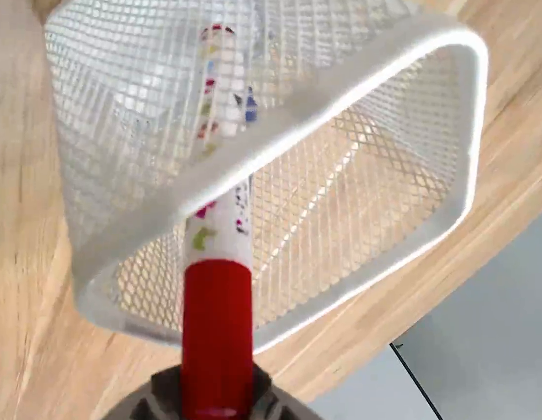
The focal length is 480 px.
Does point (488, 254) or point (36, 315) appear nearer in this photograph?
point (36, 315)

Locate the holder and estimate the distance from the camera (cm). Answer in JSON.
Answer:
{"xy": [470, 133], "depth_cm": 12.9}

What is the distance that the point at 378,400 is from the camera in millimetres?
2105

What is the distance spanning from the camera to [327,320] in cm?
56.9

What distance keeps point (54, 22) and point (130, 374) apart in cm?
34.4

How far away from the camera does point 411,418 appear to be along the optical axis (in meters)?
1.98

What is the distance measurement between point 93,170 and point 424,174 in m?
0.11

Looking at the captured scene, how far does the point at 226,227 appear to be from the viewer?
116 mm

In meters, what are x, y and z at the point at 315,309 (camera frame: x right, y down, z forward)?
(0.016, 0.034, 0.166)

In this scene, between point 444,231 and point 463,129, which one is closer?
point 463,129

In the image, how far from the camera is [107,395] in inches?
16.76

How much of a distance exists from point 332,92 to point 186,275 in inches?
2.03

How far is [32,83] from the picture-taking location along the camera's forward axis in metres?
0.17

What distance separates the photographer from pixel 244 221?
120 mm

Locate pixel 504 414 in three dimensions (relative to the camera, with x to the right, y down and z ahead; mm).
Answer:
(1000, 845, 1929)

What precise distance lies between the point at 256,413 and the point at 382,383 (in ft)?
7.16

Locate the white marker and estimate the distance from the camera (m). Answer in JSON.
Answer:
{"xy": [217, 302], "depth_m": 0.103}

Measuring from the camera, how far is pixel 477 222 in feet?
1.85

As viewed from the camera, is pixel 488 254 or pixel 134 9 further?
pixel 488 254
